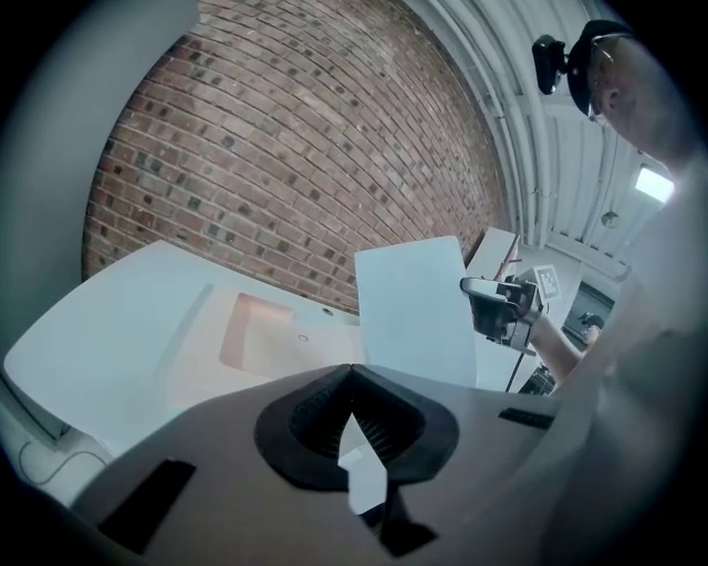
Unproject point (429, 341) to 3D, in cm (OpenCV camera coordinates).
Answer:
(12.8, 9.6, 24.8)

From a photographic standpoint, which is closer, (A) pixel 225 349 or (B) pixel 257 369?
(A) pixel 225 349

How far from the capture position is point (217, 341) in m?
0.23

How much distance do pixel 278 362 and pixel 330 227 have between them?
547 mm

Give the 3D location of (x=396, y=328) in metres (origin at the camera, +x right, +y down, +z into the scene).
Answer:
(0.080, 0.082, 0.279)

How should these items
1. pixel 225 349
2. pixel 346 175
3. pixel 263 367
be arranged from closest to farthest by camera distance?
pixel 225 349 < pixel 263 367 < pixel 346 175

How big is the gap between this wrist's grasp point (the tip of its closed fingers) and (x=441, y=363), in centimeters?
19.5

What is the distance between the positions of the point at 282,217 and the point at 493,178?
1834 mm

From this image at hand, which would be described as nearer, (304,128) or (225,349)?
(225,349)

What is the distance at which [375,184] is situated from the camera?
0.69 metres

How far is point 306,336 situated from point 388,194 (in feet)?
2.35

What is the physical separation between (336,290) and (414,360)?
629mm

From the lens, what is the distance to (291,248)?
2.139 feet

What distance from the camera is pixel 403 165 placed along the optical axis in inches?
27.73

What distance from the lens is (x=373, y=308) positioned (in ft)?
1.00

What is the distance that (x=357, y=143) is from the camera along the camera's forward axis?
57.4 centimetres

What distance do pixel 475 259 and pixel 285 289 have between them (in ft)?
4.95

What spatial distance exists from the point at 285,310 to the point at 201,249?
0.40m

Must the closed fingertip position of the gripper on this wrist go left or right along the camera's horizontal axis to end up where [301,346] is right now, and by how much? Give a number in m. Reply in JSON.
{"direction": "left", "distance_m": 0.143}

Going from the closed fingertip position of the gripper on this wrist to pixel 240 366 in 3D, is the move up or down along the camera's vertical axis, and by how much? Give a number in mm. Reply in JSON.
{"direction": "down", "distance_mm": 110}

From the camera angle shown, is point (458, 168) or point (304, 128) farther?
point (458, 168)

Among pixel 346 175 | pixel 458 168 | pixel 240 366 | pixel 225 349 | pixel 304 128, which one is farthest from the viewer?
pixel 458 168

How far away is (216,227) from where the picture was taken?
19.16 inches

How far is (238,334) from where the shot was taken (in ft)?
1.09

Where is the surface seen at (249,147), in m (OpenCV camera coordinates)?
(-0.343, -0.458, 0.425)

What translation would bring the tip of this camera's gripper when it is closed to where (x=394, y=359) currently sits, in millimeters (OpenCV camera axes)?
(63, 74, 144)

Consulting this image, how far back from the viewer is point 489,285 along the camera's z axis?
0.23 m
